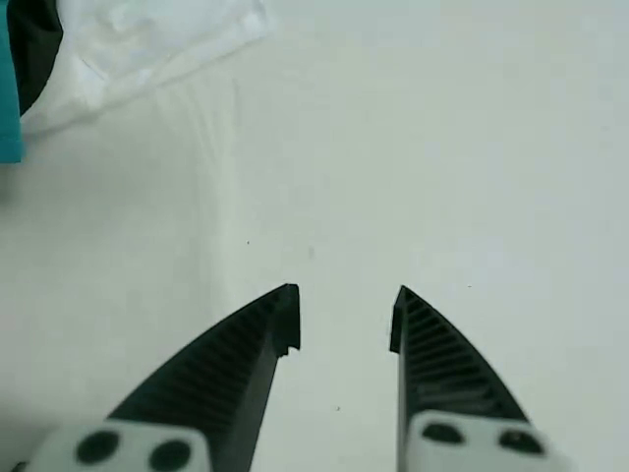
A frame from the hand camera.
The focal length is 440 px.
pixel <412, 276> distance from lens (inches)	10.3
nearer the camera, pixel <346, 26> or pixel <580, 157>	pixel <346, 26>
pixel <395, 66> camera depth (inches)	9.7
distance camera to pixel <478, 49> (inches)	10.0
distance from camera to pixel <24, 421> (inches)	8.9
